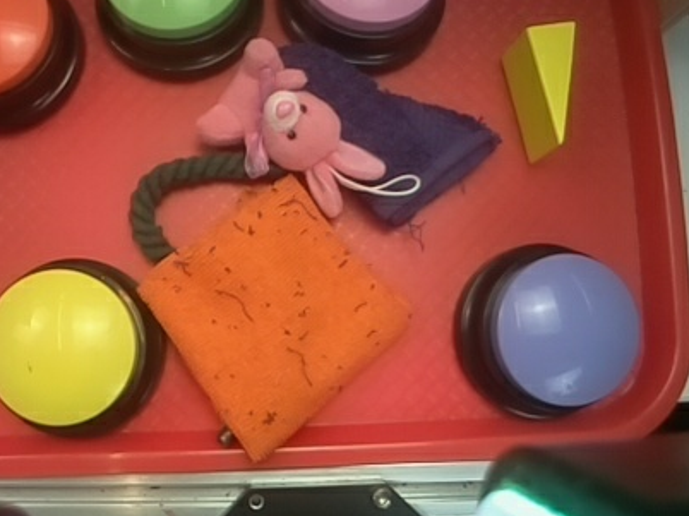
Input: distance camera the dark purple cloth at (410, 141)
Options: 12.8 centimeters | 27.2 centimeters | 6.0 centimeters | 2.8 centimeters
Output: 27.2 centimeters
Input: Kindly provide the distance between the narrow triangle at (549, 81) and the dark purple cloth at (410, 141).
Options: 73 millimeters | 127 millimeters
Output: 73 millimeters
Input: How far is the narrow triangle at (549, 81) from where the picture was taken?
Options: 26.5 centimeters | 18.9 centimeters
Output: 26.5 centimeters
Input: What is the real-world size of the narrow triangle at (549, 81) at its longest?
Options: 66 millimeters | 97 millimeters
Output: 66 millimeters
